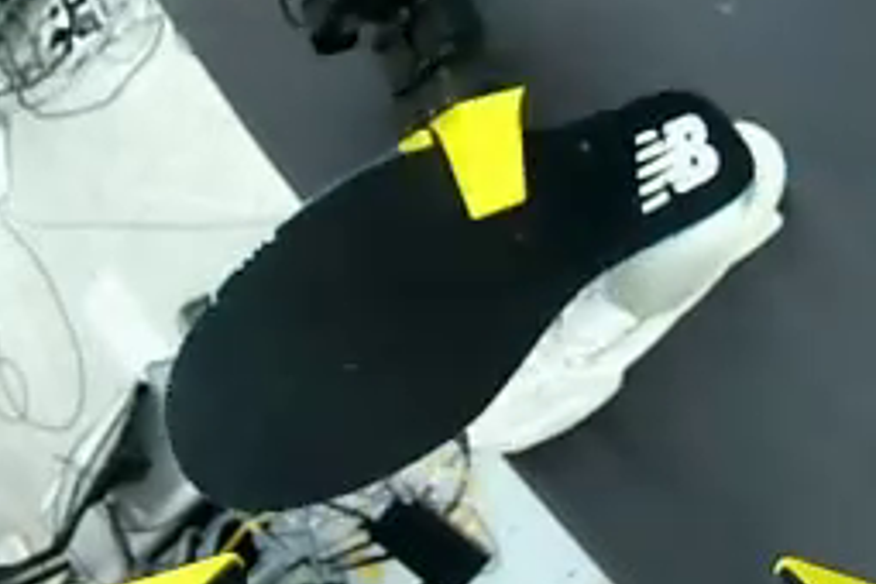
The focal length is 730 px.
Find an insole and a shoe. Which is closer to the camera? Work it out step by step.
Insole: pixel (376, 328), depth ≈ 21.5 cm
Shoe: pixel (596, 365), depth ≈ 44.7 cm
Compare the depths: 21.5 < 44.7
Answer: insole
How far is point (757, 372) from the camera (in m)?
0.512
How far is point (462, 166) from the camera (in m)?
0.232
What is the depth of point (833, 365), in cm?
50.2
